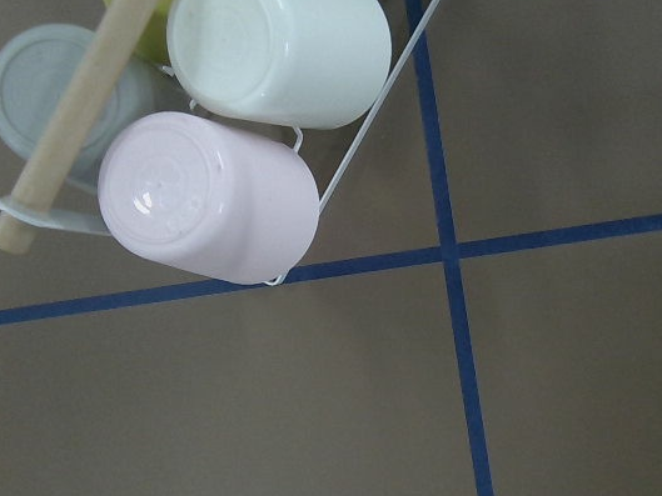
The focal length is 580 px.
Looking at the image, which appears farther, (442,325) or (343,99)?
(442,325)

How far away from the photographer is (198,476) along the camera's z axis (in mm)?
382

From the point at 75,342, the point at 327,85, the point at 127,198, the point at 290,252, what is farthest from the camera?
the point at 75,342

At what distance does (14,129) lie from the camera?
0.230 meters

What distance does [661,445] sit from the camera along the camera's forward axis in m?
0.340

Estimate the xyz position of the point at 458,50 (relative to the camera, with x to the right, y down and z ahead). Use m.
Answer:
(0.079, -0.123, 0.364)

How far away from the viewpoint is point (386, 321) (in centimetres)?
36.6

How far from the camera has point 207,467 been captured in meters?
0.381

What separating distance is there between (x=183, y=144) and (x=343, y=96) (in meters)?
0.078

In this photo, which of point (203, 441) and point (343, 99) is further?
point (203, 441)

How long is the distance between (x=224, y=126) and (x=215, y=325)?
18.1 centimetres

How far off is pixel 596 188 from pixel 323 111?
189 mm

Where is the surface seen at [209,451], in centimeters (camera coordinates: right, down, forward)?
(-8.0, 13.4, 38.1)

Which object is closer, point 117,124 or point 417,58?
point 117,124

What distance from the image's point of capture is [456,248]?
36.2 cm

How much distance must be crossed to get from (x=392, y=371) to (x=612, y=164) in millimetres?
185

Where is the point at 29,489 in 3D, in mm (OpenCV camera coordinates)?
(-207, 166, 399)

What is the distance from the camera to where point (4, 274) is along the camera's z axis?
0.405 metres

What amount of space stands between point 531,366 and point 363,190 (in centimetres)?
15.2

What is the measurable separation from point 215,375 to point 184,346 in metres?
0.028

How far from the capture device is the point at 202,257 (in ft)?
0.743

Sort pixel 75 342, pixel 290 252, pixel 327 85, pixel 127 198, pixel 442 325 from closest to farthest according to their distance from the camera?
1. pixel 127 198
2. pixel 327 85
3. pixel 290 252
4. pixel 442 325
5. pixel 75 342

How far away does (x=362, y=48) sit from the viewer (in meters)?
0.256
